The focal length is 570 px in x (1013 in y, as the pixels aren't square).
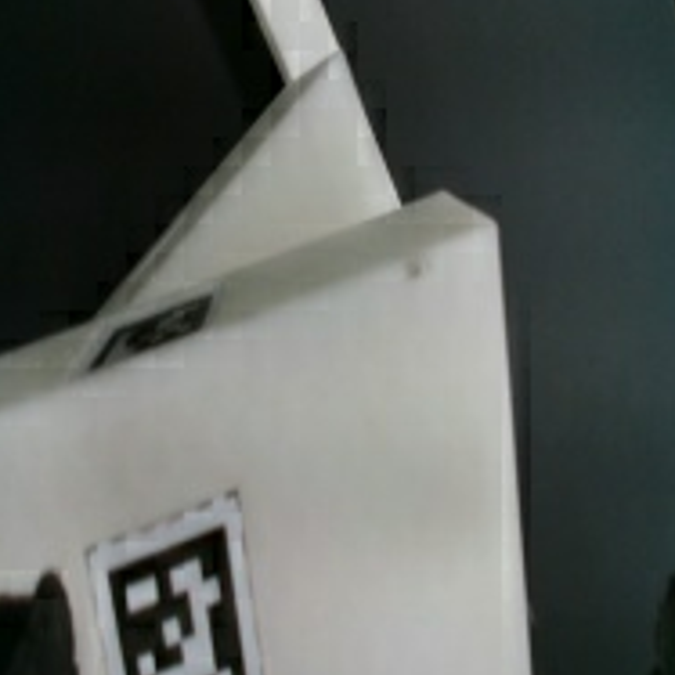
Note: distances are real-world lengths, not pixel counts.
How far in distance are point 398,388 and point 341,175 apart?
0.047 metres

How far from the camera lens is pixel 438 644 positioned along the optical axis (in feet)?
0.341

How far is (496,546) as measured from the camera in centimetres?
10.2

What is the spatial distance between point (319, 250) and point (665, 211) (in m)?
0.257

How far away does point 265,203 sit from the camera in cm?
13.2

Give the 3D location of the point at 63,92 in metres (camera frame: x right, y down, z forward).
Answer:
(-0.118, -0.059, 0.245)

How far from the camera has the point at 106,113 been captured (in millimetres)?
249

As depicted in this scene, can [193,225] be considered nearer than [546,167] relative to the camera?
Yes

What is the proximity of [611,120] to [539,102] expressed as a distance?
4.1 cm

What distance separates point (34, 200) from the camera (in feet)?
0.813

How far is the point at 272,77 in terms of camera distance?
0.855 feet

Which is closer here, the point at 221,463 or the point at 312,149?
the point at 221,463

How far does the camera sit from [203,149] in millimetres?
258

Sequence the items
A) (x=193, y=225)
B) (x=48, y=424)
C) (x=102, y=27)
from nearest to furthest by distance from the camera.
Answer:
1. (x=48, y=424)
2. (x=193, y=225)
3. (x=102, y=27)

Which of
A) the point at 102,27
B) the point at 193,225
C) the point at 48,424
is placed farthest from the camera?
the point at 102,27

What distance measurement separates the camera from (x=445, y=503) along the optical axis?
100 millimetres

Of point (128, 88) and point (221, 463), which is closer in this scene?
point (221, 463)

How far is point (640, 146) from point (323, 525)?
0.266m

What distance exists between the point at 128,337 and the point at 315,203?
4.8 centimetres

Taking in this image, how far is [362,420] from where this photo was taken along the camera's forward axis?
0.318 feet

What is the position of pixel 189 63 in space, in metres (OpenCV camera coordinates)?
(-0.066, -0.069, 0.253)

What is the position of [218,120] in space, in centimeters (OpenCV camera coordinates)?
(-5.4, -5.5, 25.8)

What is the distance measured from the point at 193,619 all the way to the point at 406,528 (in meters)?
0.038
